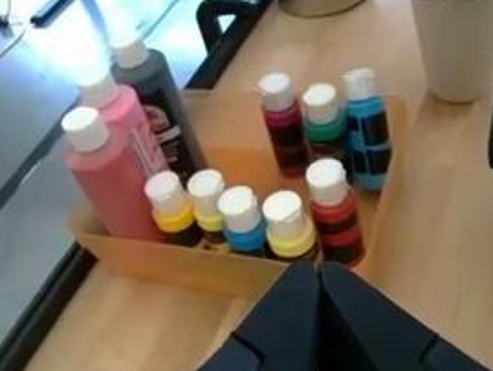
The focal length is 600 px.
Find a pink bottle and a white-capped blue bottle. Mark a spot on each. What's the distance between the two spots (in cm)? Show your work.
Pink bottle: pixel (101, 158), depth: about 42.5 cm
White-capped blue bottle: pixel (371, 153), depth: about 49.3 cm
Offset across the image: about 20.6 cm
Depth offset = 49.3 - 42.5 = 6.8 cm
Total distance = sqrt(offset across the image^2 + depth offset^2) = sqrt(20.6^2 + 6.8^2) = 21.7 cm
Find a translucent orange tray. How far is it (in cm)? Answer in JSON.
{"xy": [237, 276], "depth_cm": 44.6}
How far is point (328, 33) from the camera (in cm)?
71.5
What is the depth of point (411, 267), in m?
0.462
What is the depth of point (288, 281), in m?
0.095
